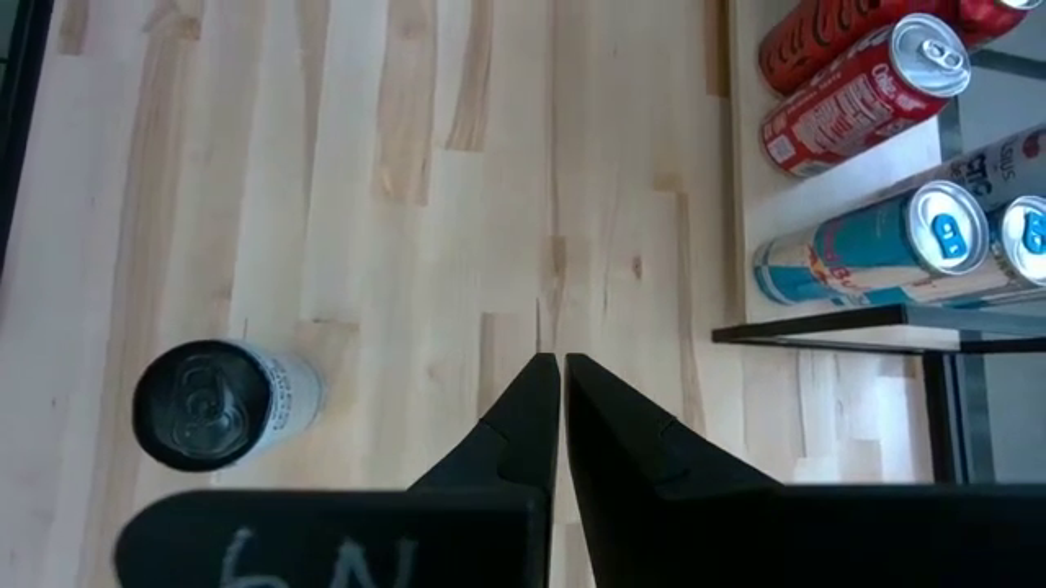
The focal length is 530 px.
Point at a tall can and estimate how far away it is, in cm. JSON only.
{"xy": [909, 239], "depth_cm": 28.0}
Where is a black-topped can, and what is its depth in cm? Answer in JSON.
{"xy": [226, 394], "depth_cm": 22.3}
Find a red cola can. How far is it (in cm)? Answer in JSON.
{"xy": [888, 84], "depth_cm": 31.7}
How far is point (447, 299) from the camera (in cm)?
40.4
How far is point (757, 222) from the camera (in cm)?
41.8
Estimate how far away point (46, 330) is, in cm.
34.8
